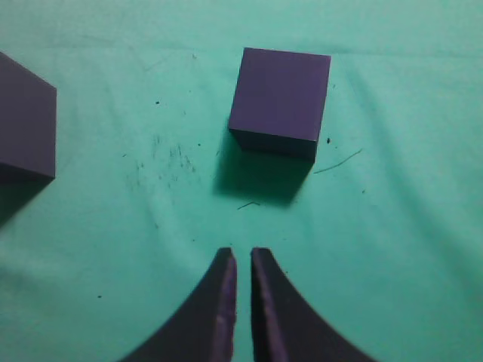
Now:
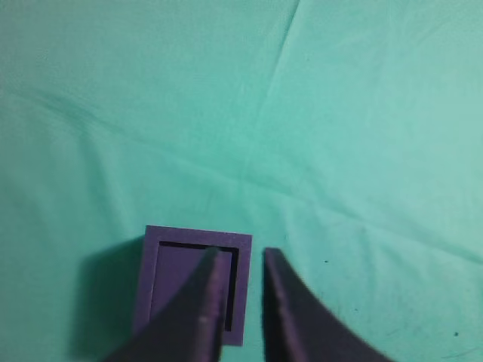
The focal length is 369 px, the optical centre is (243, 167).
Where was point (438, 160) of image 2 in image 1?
out of view
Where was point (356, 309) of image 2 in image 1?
[201, 146]
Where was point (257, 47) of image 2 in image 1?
out of view
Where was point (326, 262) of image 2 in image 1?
[160, 105]
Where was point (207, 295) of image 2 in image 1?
on the gripper
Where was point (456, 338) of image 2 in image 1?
[326, 148]
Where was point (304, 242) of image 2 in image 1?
[133, 92]
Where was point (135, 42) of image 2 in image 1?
out of view
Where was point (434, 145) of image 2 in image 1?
out of view
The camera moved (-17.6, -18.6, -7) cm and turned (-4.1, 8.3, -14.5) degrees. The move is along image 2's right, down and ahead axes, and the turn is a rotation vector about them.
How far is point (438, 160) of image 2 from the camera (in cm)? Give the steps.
In image 1: out of view, so can't triangulate
Depth ≈ 38.3 cm
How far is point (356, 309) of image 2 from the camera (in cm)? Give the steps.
In image 1: (201, 146)
Lens distortion: small
Without the rotation = (201, 146) rotated by (4.1, -8.3, 14.5) degrees = (156, 102)
Disparity in y = 102 − 309 = -207 px
Pixels from centre = 102 − 167 = -65 px
Depth = (focal length × move down − pixels from centre × move ahead) / disparity = (369 × (-18.6) − (-65) × (-7)) / (-207) = (-6863.4 − 455) / (-207) = -7318.4 / (-207) = 35.4 cm
